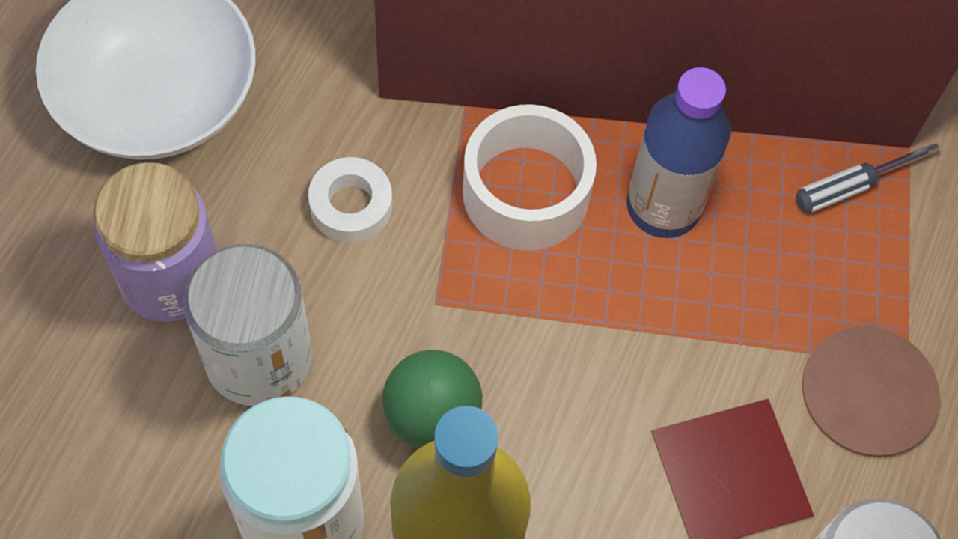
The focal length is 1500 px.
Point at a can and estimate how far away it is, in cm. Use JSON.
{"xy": [248, 323], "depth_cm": 93.2}
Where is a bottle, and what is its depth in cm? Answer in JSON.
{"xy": [461, 484], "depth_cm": 72.8}
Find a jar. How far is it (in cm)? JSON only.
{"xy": [152, 236], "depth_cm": 95.3}
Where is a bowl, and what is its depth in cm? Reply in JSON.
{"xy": [145, 72], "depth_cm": 112.7}
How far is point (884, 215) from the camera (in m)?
1.103
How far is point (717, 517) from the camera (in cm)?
100.1
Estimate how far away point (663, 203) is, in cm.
104.1
